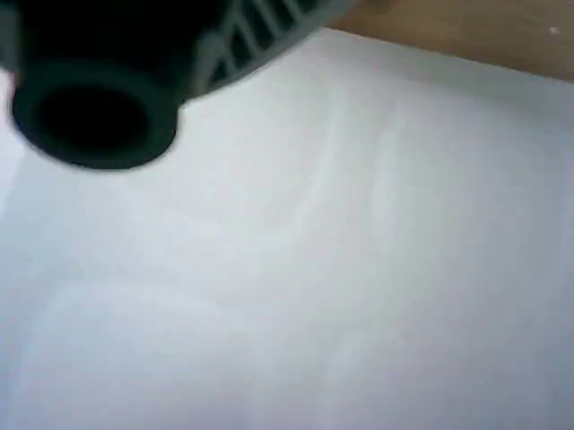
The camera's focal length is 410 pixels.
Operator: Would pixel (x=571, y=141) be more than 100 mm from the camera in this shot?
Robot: yes
